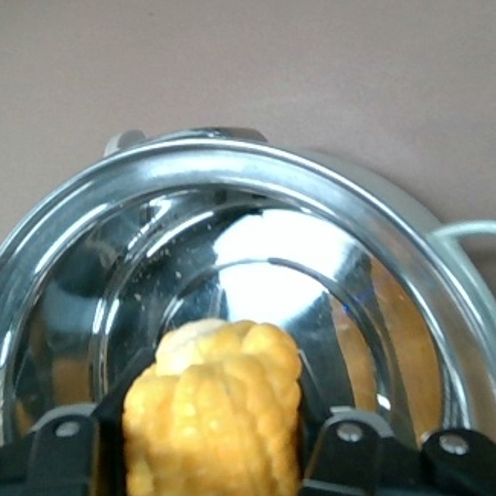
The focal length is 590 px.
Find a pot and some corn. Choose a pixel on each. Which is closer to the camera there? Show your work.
Pot: at (232, 273), depth ≈ 32.1 cm
Corn: at (214, 426), depth ≈ 11.9 cm
Depths: 11.9 < 32.1
Closer to the camera: corn
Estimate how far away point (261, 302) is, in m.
0.318
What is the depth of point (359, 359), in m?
0.298
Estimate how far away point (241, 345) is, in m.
0.135
